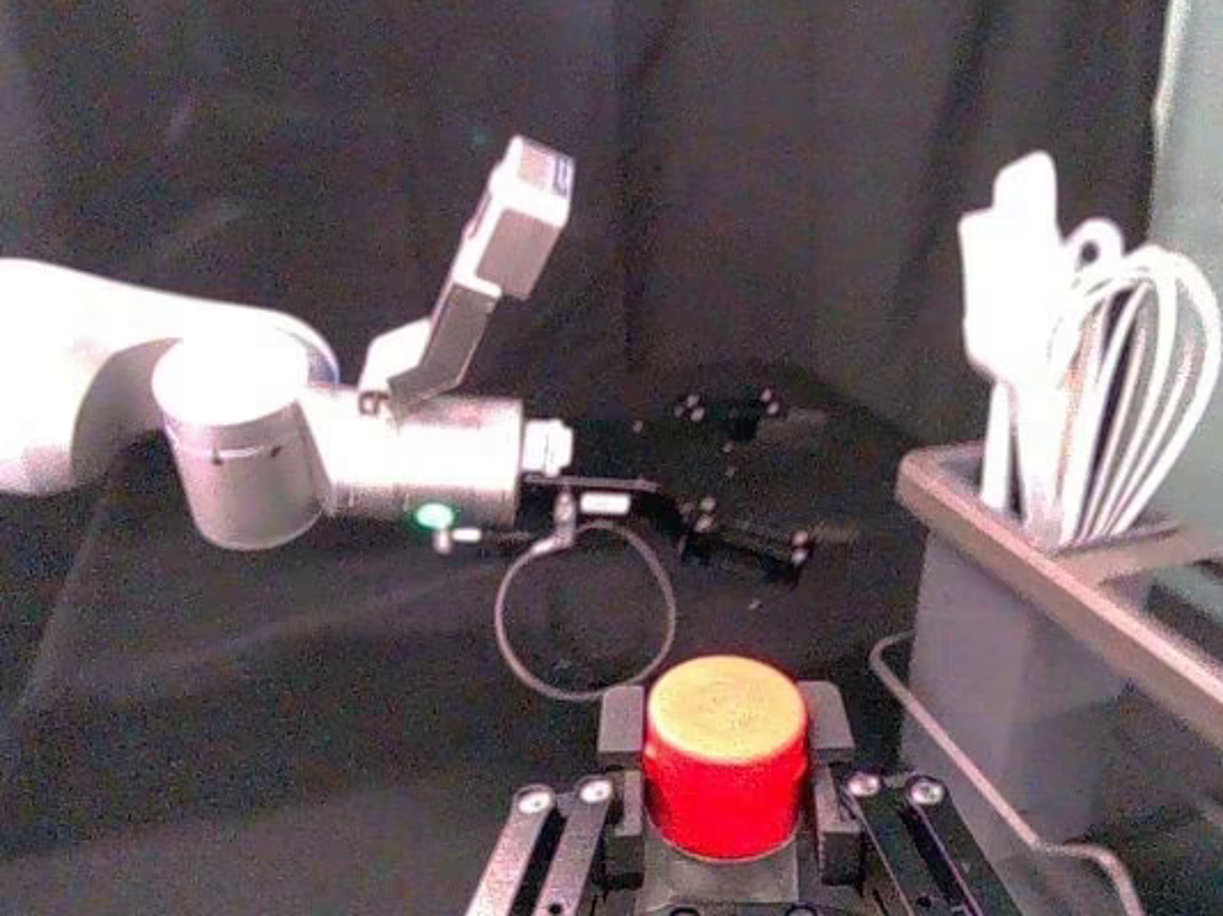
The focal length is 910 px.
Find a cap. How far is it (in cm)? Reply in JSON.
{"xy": [728, 770], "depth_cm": 12.6}
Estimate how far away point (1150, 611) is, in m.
0.24
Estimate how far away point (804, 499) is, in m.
0.66
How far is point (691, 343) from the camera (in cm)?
89.2
